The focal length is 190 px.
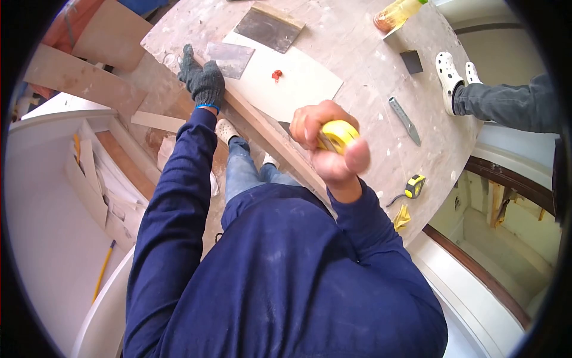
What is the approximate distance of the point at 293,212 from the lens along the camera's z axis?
1.089ft

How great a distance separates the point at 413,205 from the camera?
1.895 ft

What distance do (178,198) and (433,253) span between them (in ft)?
4.47

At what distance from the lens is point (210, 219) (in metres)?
1.20

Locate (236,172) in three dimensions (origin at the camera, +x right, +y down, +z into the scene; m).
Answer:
(-0.198, -0.033, 0.698)

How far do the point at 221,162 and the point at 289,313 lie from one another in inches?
47.92

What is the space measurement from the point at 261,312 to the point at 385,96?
56.7 cm

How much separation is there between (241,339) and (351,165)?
0.18 m

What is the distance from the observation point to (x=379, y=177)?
513 mm

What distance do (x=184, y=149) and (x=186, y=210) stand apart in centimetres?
10.2

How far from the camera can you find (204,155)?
0.29 meters

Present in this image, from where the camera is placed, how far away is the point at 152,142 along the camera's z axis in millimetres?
1120

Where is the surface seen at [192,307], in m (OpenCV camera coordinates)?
(-0.095, 0.127, 0.135)

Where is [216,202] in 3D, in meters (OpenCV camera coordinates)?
(-0.502, 0.154, 1.232)

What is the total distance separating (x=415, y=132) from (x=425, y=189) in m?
0.24

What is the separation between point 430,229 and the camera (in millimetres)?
994

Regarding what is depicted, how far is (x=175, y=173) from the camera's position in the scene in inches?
9.65

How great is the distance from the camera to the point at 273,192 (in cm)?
50.5
